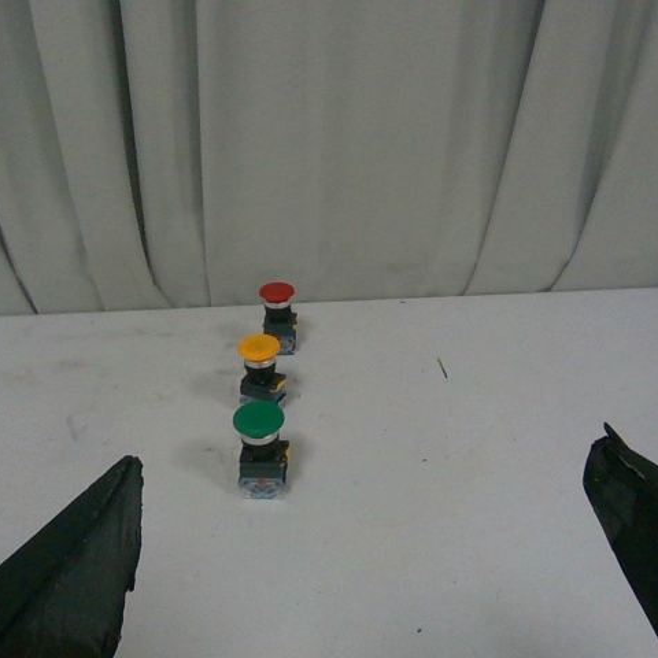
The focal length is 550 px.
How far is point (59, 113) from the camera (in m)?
0.542
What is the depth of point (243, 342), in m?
0.493
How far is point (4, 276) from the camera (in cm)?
67.1
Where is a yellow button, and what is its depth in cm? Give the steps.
Location: (258, 348)
Edges: (239, 348), (278, 348)
Apparent size = 278 - 239 = 39 px
Physical size ≈ 3.5 cm
Depth = focal length * physical size / apparent size = 550 * 3.5 / 39 = 49.4 cm
